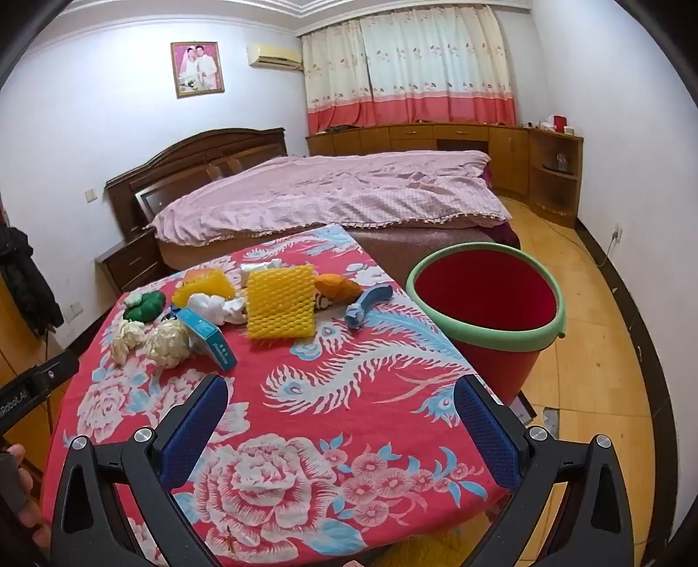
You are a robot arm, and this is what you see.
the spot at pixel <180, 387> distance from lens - 251mm
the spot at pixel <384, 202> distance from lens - 818mm
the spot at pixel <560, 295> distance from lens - 292mm
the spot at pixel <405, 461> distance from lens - 161mm
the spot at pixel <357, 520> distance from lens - 130mm
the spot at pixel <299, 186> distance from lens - 1431mm
